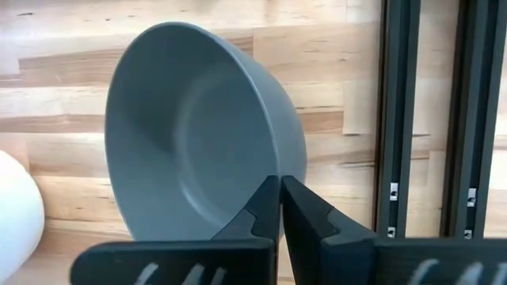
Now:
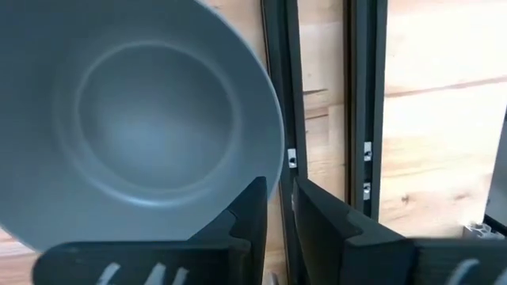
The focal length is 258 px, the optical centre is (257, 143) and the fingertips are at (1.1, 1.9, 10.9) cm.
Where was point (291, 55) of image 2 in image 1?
[405, 101]
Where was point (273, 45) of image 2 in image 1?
[391, 95]
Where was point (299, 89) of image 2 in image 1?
[409, 128]
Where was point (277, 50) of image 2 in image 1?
[394, 99]
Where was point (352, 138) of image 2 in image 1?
[455, 182]
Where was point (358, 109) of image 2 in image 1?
[464, 155]
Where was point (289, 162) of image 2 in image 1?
[390, 195]
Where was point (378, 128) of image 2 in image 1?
[484, 177]
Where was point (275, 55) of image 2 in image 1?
[391, 102]
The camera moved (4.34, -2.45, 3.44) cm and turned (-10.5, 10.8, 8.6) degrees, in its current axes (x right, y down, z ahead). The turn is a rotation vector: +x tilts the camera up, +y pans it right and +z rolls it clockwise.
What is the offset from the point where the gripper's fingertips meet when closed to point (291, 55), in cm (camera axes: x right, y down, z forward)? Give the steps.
In image 1: (405, 101)
Lens distortion: small
Without the rotation = (405, 101) rotated by (10.5, -10.8, -8.6) degrees = (341, 38)
Parallax in x = 341 - 291 = 50 px
Pixels from centre = 341 - 257 = 84 px
Depth = (focal length × move right - pixels from centre × move ahead) / parallax = (258 × 4.34 - 84 × 3.44) / 50 = (1119.72 - 288.96) / 50 = 830.76 / 50 = 16.6 cm
Right of the camera = (x - centre x) × depth / focal length = (291 - 257) × 16.6 / 258 = 2.2 cm
Down from the camera = (y - centre y) × depth / focal length = (55 - 143) × 16.6 / 258 = -5.7 cm
From the fingertips = (right, down, depth) - fingertips = (2.2, -5.7, 16.6) - (1.1, 1.9, 10.9) = (1.1, -7.6, 5.7) cm
Between the fingers? no
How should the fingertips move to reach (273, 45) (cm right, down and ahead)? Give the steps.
In image 1: (391, 95)
Lens distortion: small
Without the rotation = (391, 95) rotated by (10.5, -10.8, -8.6) degrees = (328, 33)
Parallax in x = 328 - 273 = 55 px
Pixels from centre = 328 - 257 = 71 px
Depth = (focal length × move right - pixels from centre × move ahead) / parallax = (258 × 4.34 - 71 × 3.44) / 55 = (1119.72 - 244.24) / 55 = 875.48 / 55 = 15.9 cm
Right of the camera = (x - centre x) × depth / focal length = (273 - 257) × 15.9 / 258 = 1.0 cm
Down from the camera = (y - centre y) × depth / focal length = (45 - 143) × 15.9 / 258 = -6.0 cm
From the fingertips = (right, down, depth) - fingertips = (1.0, -6.0, 15.9) - (1.1, 1.9, 10.9) = (-0.1, -7.9, 5.0) cm
Between the fingers? no
